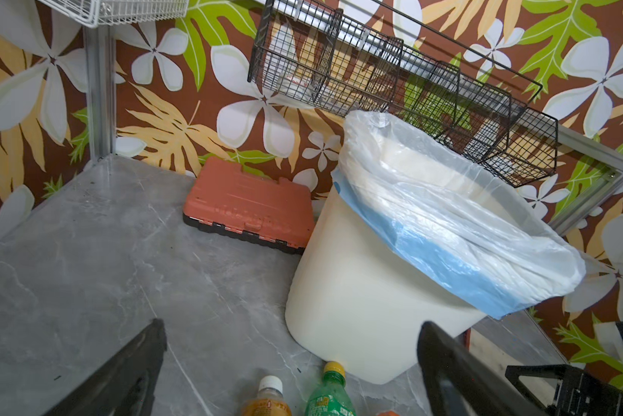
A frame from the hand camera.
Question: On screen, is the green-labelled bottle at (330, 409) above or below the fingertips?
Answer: below

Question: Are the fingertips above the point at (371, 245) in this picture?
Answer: no

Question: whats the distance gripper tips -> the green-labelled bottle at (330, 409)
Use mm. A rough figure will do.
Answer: 275 millimeters

